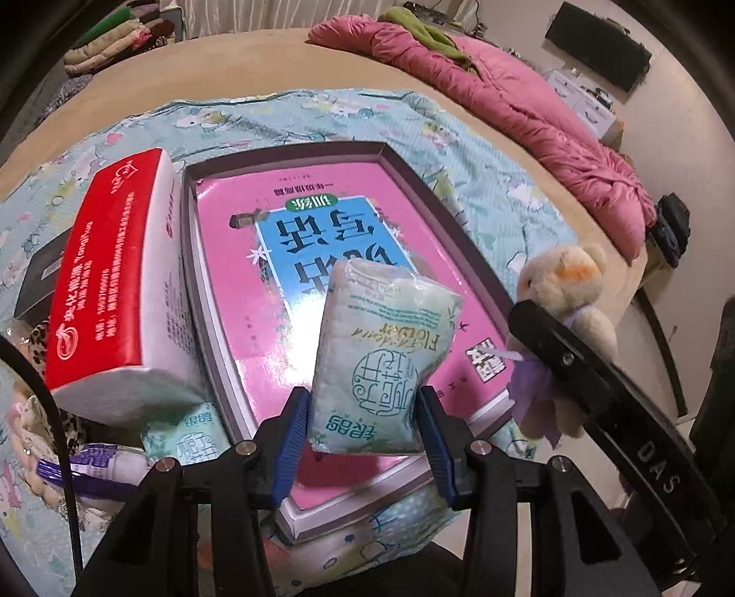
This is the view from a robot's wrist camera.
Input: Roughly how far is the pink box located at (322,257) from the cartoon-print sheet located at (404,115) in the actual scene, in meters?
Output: 0.392 meters
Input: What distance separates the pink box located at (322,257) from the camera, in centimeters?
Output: 22.1 centimeters
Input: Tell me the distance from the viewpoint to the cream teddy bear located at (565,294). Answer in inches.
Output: 4.2 inches
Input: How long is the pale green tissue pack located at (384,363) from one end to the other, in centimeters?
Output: 7.5 centimeters
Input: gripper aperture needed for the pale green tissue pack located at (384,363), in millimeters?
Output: 45 millimeters
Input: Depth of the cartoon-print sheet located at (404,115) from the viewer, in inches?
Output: 16.2 inches
